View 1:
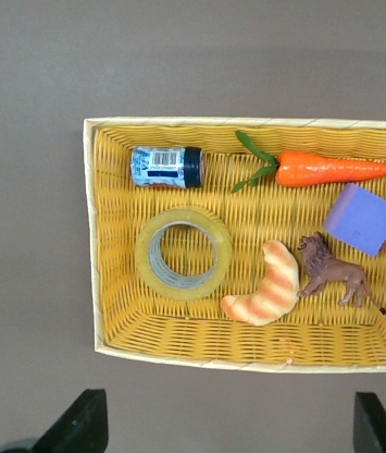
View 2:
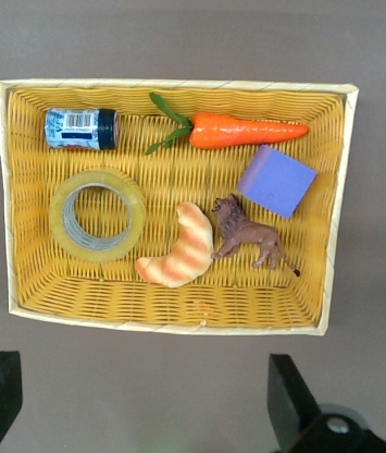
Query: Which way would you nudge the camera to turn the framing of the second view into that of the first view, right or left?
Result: Left.
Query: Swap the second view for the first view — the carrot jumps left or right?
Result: Right.
